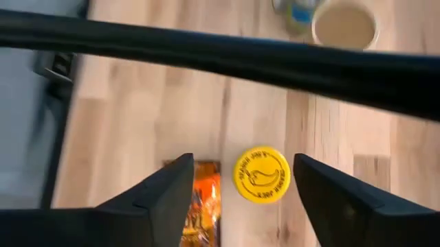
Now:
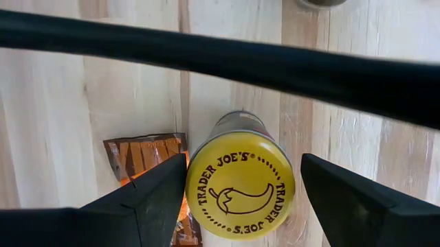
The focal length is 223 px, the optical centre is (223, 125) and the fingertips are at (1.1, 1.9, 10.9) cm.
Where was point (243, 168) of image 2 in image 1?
[264, 160]
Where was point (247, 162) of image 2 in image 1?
[267, 154]
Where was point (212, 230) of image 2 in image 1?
[245, 195]
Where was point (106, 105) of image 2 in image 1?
[168, 137]
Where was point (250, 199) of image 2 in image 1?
[266, 177]
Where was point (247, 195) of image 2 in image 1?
[265, 174]
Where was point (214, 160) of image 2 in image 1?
[249, 154]
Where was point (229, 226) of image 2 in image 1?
[254, 192]
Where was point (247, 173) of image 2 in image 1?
[266, 160]
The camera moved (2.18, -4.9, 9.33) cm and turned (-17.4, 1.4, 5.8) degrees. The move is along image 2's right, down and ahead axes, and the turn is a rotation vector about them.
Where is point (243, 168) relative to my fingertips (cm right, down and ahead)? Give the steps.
Same point in image 1: (264, 160)
Lens distortion: small
With the camera's turn undone = (264, 160) rotated by (17.4, -1.4, -5.8) degrees = (258, 88)
Disparity in y = 88 - 168 = -80 px
Pixels from centre = 88 - 125 = -37 px
Depth = (focal length * move down - pixels from centre * move ahead) / disparity = (223 * (-4.9) - (-37) * 9.33) / (-80) = (-1092.7 - (-345.21)) / (-80) = -747.49 / (-80) = 9.3 cm
Right of the camera = (x - centre x) * depth / focal length = (243 - 223) * 9.3 / 223 = 0.8 cm
Down from the camera = (y - centre y) * depth / focal length = (168 - 125) * 9.3 / 223 = 1.8 cm
From the fingertips = (right, down, depth) - fingertips = (0.8, 1.8, 9.3) - (1.1, 1.9, 10.9) = (-0.3, -0.1, -1.6) cm
Would closing now pinch that exact spot? yes
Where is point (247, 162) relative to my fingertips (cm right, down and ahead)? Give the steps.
Same point in image 1: (267, 154)
Lens distortion: small
With the camera's turn undone = (267, 154) rotated by (17.4, -1.4, -5.8) degrees = (261, 81)
Disparity in y = 81 - 162 = -81 px
Pixels from centre = 81 - 125 = -44 px
Depth = (focal length * move down - pixels from centre * move ahead) / disparity = (223 * (-4.9) - (-44) * 9.33) / (-81) = (-1092.7 - (-410.52)) / (-81) = -682.18 / (-81) = 8.4 cm
Right of the camera = (x - centre x) * depth / focal length = (247 - 223) * 8.4 / 223 = 0.9 cm
Down from the camera = (y - centre y) * depth / focal length = (162 - 125) * 8.4 / 223 = 1.4 cm
From the fingertips = (right, down, depth) - fingertips = (0.9, 1.4, 8.4) - (1.1, 1.9, 10.9) = (-0.2, -0.5, -2.5) cm
Would closing now pinch that exact spot? maybe
